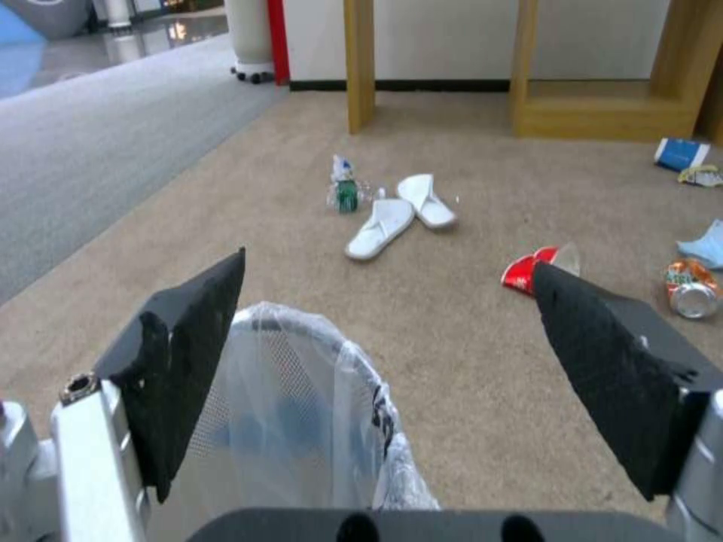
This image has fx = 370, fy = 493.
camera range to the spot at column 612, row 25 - 1.620 m
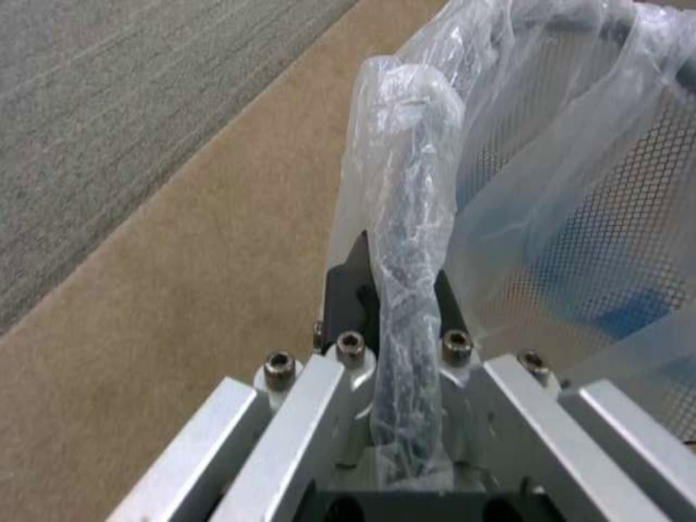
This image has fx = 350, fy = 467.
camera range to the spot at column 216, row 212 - 0.485 m
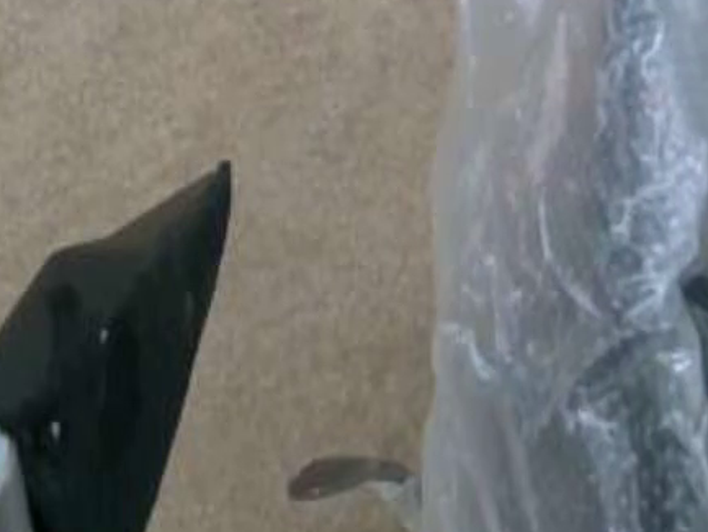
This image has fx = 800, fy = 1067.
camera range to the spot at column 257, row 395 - 0.329 m
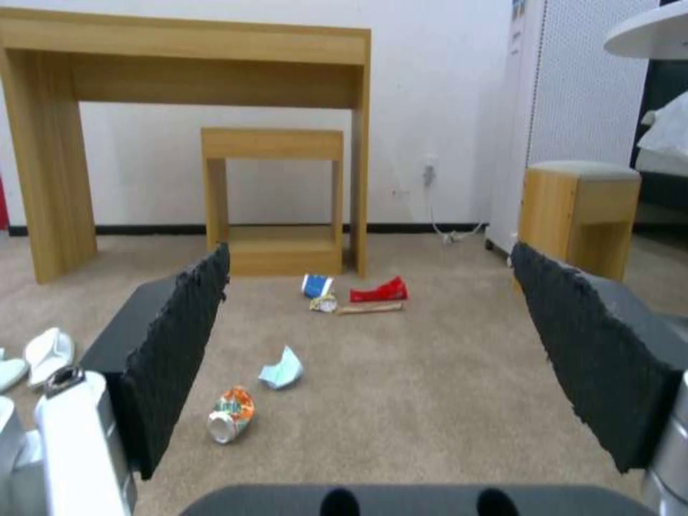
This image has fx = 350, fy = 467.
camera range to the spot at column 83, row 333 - 1.059 m
